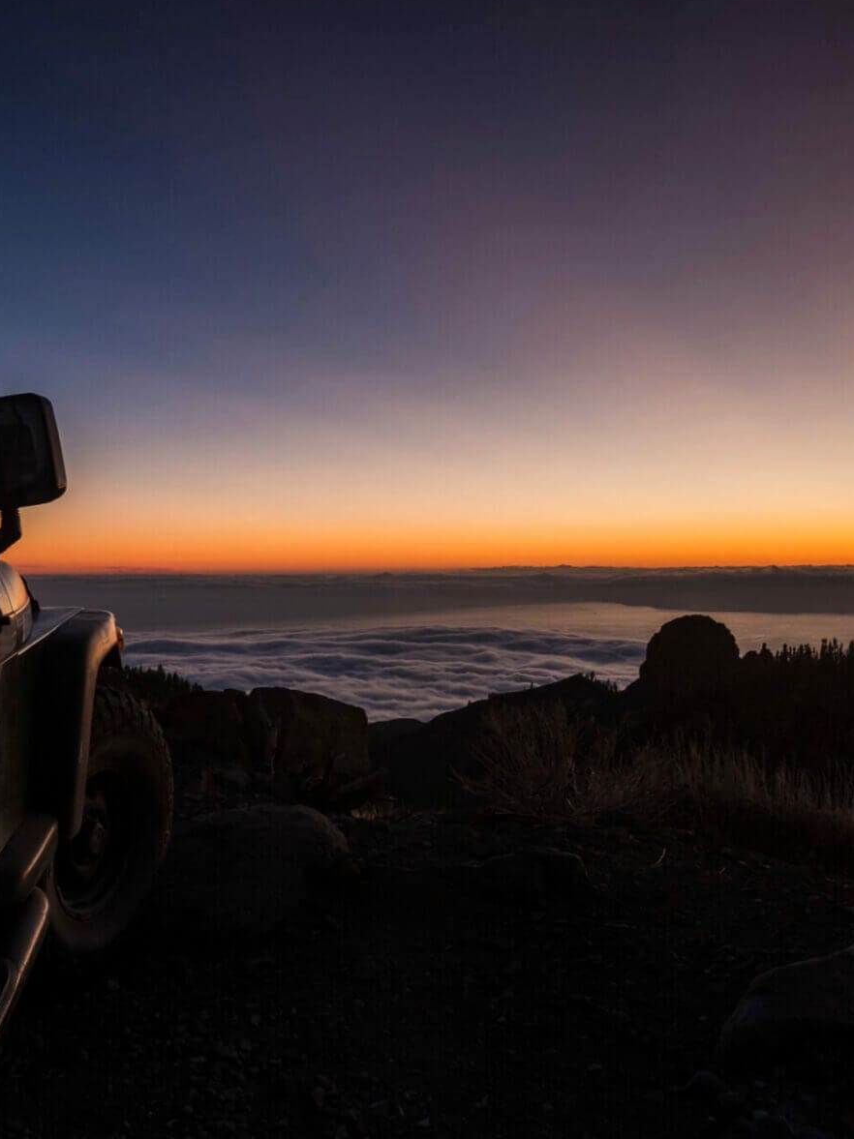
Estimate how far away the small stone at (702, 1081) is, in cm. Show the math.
Edges: (674, 1086), (729, 1086)
True span ≈ 17.5 cm
Span in the image = 729 - 674 = 55 px
Focal length ≈ 920 px
Depth = focal length · true span / span in the image = 920 · 17.5 / 55 = 292.7 cm
